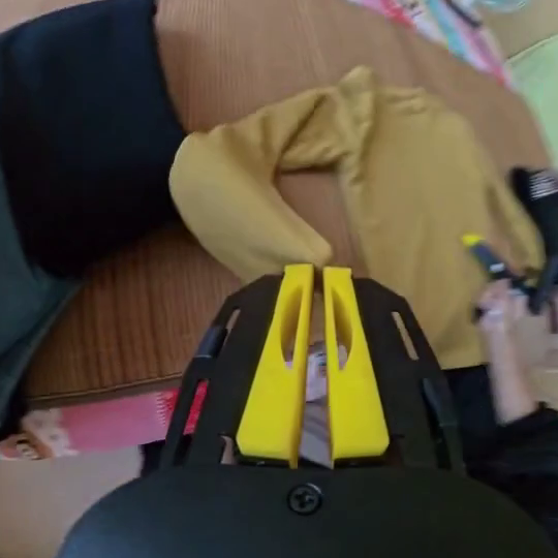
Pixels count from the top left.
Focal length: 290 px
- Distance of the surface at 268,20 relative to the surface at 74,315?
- 27.1 inches
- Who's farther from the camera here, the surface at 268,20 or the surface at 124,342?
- The surface at 268,20
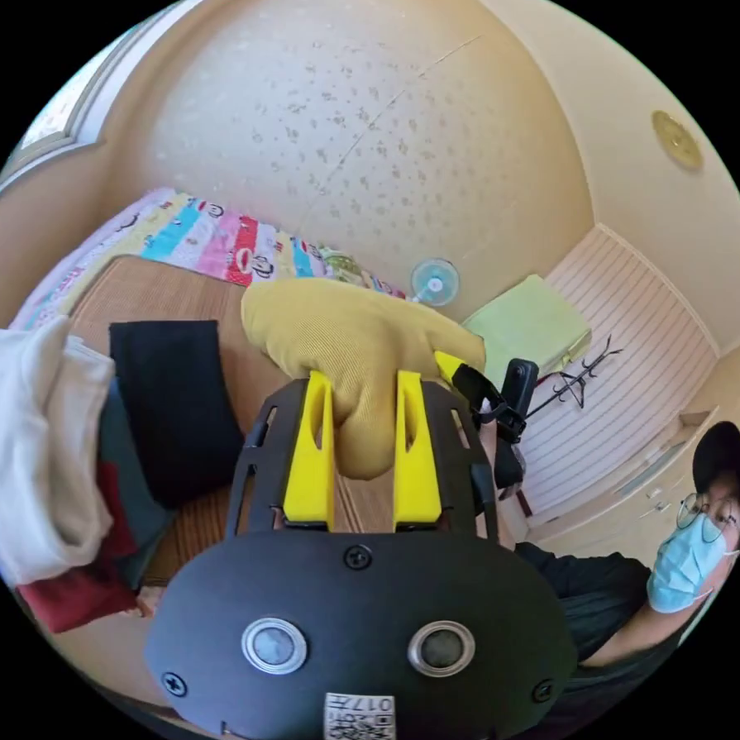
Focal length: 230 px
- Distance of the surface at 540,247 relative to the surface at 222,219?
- 127.8 inches
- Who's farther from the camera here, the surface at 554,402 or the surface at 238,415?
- The surface at 554,402
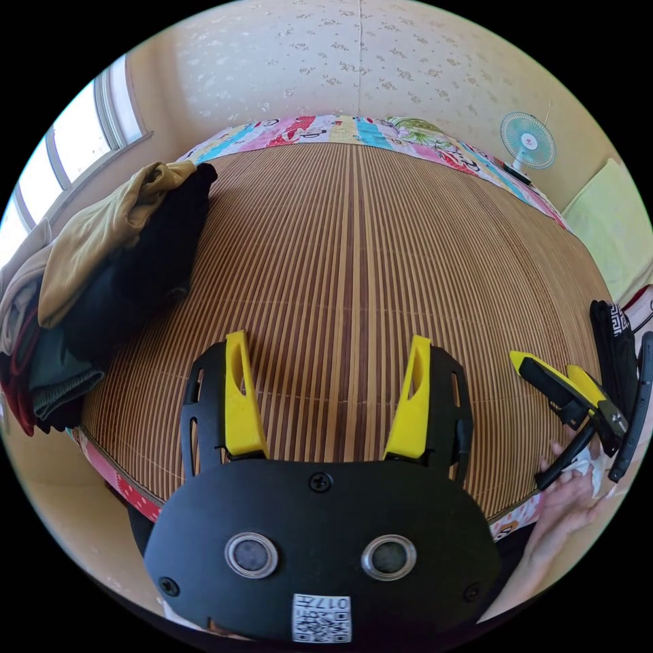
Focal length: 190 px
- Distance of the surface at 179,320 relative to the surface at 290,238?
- 7.9 inches
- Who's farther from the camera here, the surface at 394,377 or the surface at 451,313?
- The surface at 451,313
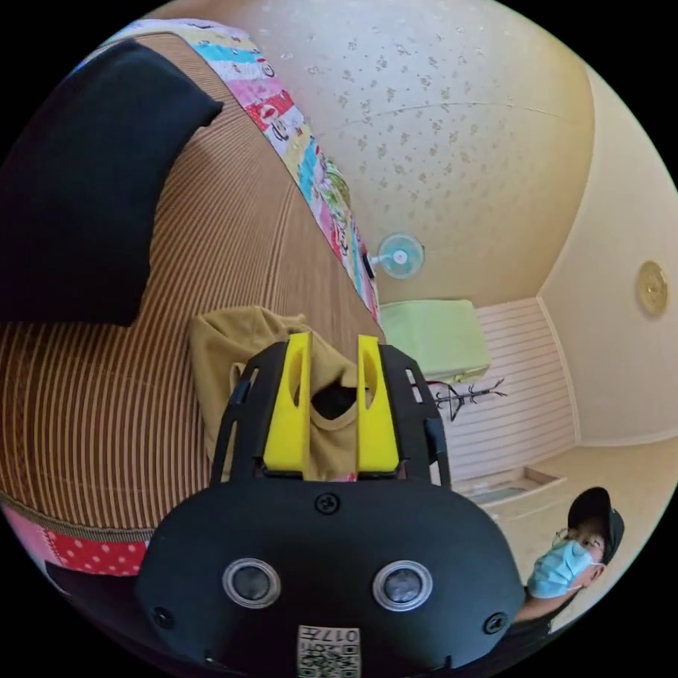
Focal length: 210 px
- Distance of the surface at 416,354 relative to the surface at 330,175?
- 86.8 inches
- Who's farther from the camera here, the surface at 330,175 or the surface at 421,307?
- The surface at 421,307
